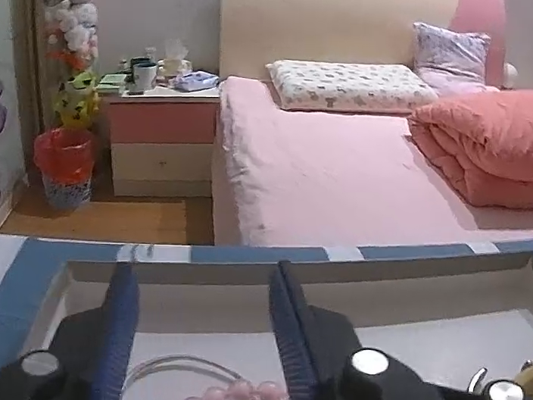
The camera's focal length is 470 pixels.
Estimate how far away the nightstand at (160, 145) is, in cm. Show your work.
Actual span ~ 45.9 cm
Edge pixels: (160, 88), (160, 195)
Span in the image = 195 - 88 = 107 px
Distance = focal length * actual span / span in the image = 470 * 45.9 / 107 = 201.6 cm
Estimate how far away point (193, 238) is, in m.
1.722
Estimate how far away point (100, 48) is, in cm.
209.8
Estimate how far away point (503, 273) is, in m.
0.273
